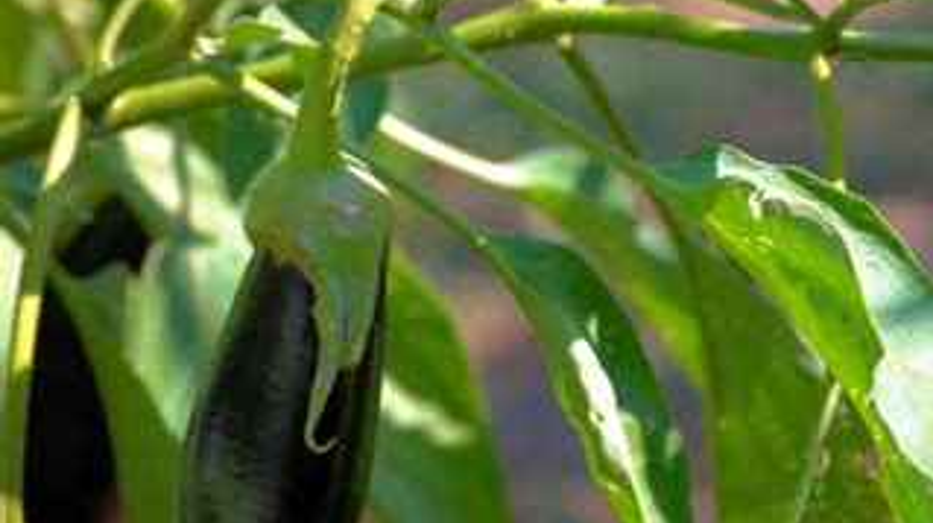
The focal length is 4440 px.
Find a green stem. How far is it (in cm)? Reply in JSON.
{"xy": [530, 103], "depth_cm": 103.2}
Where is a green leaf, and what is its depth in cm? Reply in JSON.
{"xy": [887, 331], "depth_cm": 95.7}
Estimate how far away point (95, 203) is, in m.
1.309
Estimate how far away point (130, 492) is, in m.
1.258
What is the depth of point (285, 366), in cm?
97.1
